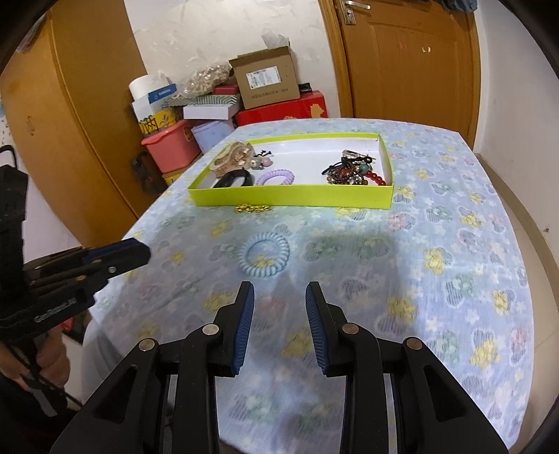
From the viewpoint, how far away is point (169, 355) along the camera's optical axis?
0.065 metres

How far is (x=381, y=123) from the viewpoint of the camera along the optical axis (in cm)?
39.1

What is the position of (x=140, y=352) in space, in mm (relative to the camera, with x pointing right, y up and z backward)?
(-51, -43, -58)

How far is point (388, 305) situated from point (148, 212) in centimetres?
39.9

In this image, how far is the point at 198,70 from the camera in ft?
2.074

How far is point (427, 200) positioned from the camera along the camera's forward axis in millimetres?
216

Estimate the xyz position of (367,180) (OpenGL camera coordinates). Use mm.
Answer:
(119, 72, -264)

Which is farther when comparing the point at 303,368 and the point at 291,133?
the point at 291,133

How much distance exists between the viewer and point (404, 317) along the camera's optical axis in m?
0.141

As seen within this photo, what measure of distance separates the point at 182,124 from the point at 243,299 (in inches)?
37.26

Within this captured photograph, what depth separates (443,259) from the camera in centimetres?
16.1

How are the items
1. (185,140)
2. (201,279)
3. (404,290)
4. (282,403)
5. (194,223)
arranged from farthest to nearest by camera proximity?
(185,140) → (194,223) → (201,279) → (404,290) → (282,403)

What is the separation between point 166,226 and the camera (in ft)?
0.985

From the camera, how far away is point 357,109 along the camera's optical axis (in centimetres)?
87.3

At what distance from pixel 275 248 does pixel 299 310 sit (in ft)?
0.242

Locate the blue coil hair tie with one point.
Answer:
[264,257]

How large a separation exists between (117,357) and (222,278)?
0.161 meters

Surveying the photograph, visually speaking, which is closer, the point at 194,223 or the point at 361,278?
the point at 361,278
